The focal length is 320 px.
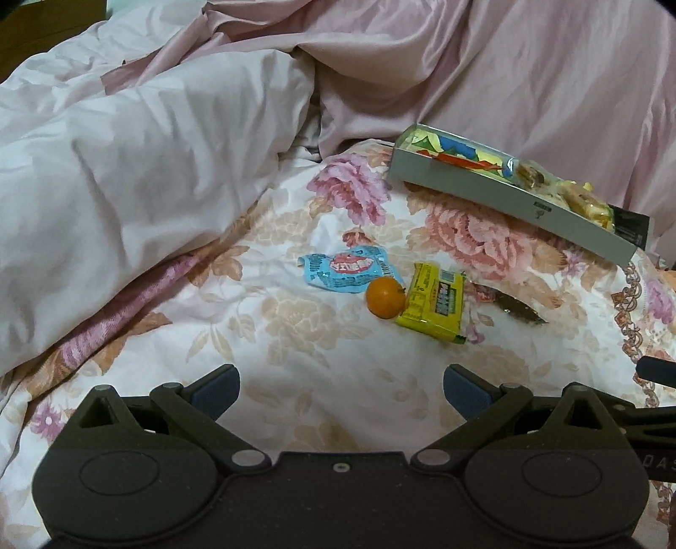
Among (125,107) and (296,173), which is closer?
(125,107)

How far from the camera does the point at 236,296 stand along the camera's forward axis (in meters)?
0.24

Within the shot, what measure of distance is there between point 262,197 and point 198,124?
0.13 metres

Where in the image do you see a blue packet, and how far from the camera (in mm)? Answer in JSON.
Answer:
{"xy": [344, 270], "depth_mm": 293}

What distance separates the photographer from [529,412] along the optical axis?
0.247 feet

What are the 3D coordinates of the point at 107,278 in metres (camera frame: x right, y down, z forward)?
(-0.157, -0.009, 0.169)

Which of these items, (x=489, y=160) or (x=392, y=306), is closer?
(x=392, y=306)

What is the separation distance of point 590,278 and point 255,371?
0.43m

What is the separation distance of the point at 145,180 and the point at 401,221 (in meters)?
0.29

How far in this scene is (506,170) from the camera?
48.5 centimetres

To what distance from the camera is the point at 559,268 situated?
1.139 ft

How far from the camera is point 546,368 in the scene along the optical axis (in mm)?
252

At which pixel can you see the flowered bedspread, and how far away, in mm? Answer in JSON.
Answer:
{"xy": [296, 338], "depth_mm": 231}

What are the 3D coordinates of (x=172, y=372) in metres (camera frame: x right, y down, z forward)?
(-0.110, 0.053, 0.180)

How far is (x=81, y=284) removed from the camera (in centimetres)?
15.5

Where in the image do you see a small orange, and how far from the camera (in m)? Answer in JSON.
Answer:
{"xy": [385, 297], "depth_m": 0.258}

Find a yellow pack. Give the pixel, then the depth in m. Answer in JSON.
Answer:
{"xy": [435, 302], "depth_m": 0.272}

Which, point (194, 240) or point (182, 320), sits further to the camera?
point (194, 240)

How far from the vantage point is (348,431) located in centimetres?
18.3

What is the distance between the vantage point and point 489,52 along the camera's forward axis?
0.47m

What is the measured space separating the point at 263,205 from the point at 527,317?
323 mm
